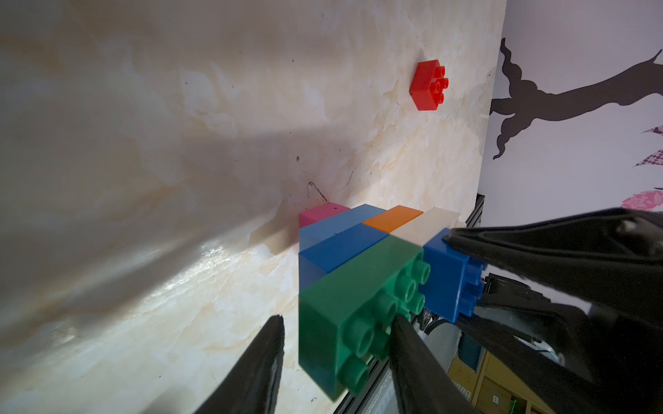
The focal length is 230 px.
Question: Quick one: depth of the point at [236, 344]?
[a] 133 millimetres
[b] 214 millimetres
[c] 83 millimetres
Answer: [a] 133 millimetres

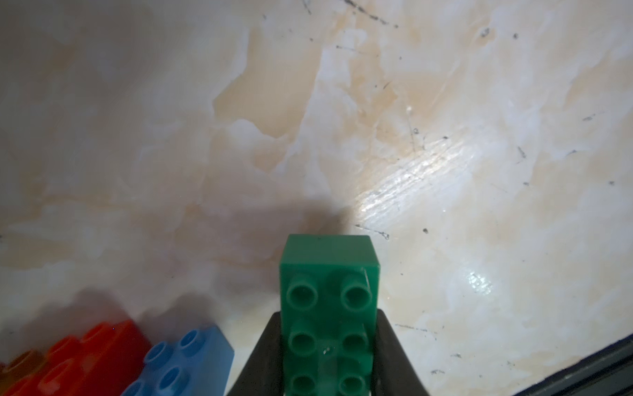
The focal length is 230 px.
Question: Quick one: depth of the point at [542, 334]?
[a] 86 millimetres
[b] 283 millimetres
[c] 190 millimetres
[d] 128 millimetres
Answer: [d] 128 millimetres

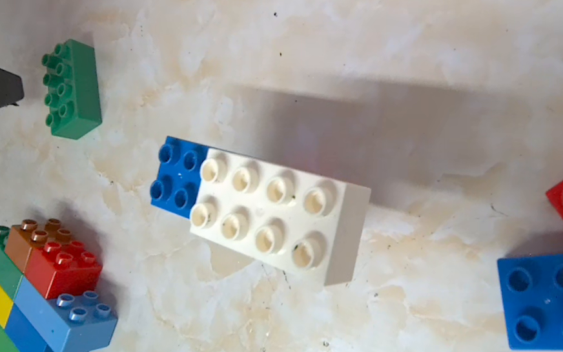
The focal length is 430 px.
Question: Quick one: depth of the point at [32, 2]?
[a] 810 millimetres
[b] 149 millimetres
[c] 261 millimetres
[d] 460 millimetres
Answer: [d] 460 millimetres

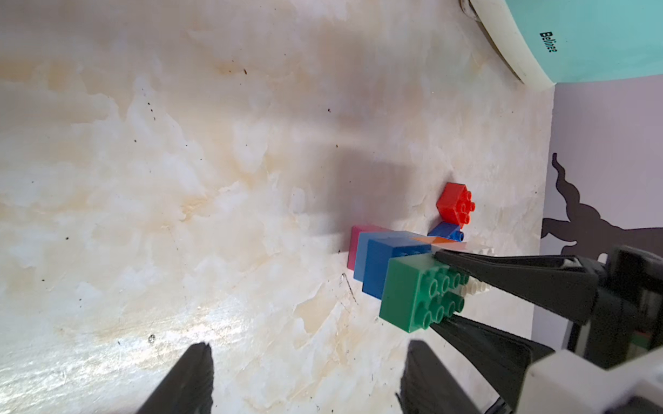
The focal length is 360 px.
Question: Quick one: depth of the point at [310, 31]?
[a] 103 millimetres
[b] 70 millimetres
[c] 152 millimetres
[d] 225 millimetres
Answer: [d] 225 millimetres

